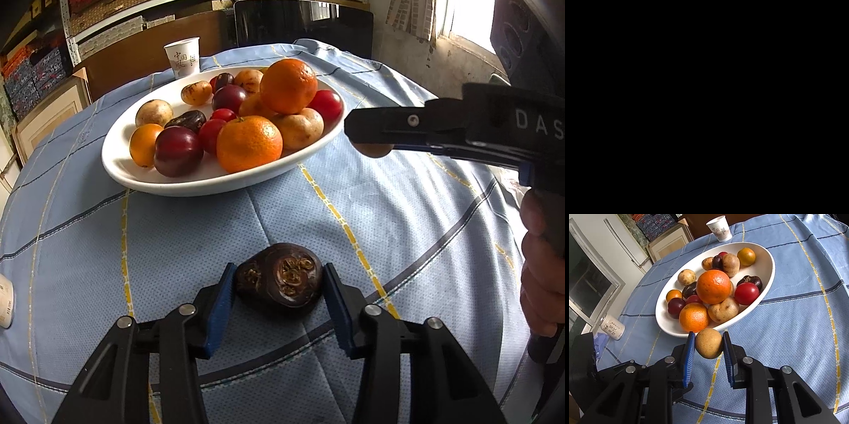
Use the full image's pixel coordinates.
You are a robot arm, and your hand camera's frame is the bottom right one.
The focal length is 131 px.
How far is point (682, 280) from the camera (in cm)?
30.1
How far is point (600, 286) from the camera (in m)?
1.081
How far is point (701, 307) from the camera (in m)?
0.189
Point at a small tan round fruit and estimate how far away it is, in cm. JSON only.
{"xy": [708, 343], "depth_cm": 11.2}
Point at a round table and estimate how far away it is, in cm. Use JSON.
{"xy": [814, 317], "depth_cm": 13.1}
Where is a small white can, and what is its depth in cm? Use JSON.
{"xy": [612, 327], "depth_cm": 33.8}
